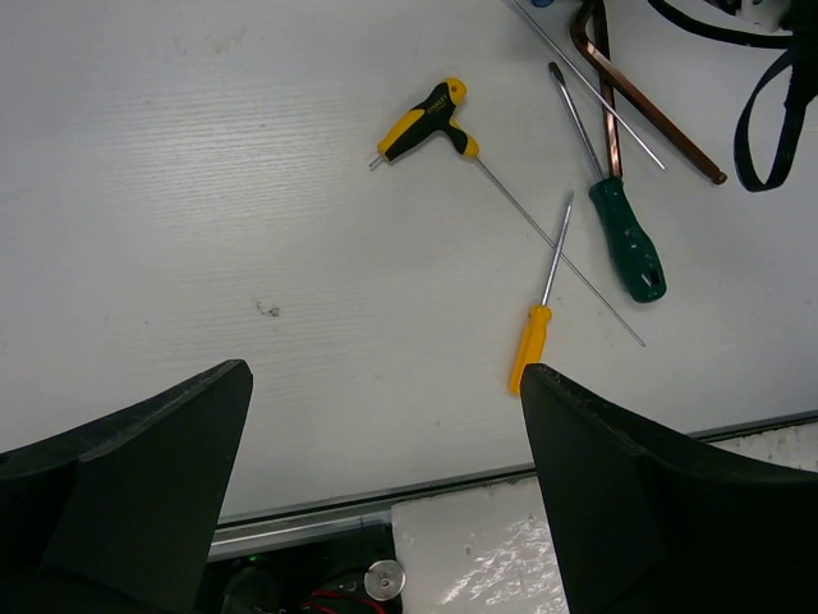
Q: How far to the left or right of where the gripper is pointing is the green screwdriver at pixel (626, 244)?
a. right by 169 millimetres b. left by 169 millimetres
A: a.
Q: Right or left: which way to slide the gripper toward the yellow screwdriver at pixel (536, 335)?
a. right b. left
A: a.
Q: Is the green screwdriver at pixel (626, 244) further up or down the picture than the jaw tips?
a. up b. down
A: a.
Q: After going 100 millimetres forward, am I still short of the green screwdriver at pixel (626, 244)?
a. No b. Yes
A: b.
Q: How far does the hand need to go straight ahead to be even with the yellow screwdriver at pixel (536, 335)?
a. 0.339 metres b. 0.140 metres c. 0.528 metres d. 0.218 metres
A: b.
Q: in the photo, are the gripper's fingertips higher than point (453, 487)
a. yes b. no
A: a.
